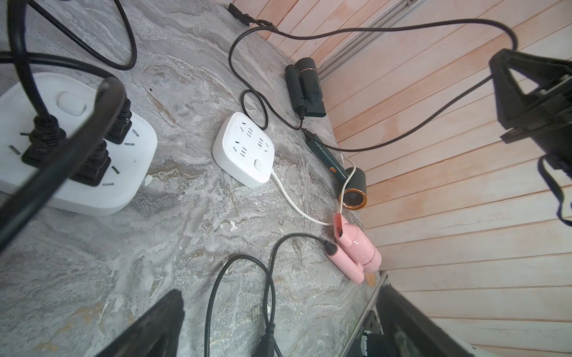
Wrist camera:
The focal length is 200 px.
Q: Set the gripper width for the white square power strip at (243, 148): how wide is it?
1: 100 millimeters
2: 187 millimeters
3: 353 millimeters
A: 1
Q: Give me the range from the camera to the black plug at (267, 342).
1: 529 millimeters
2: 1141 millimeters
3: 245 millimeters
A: 3
